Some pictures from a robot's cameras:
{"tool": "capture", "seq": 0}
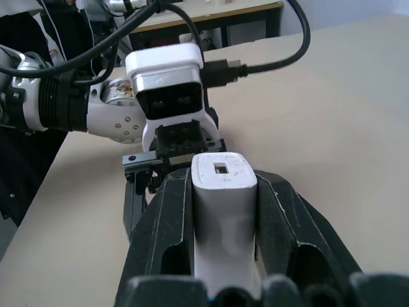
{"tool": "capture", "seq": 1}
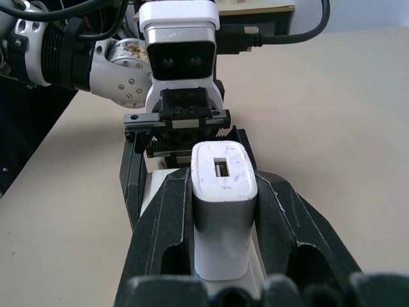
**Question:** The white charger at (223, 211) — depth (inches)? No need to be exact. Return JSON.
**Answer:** {"answer_in": 3}

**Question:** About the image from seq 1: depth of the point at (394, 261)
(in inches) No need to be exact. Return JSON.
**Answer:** {"answer_in": 6}

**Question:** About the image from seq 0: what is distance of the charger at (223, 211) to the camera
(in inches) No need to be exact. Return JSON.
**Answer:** {"answer_in": 3}

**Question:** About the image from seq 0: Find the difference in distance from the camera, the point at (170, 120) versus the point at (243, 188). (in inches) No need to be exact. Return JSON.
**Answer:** {"answer_in": 4}

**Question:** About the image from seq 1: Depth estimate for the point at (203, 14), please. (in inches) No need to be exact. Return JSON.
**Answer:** {"answer_in": 5}

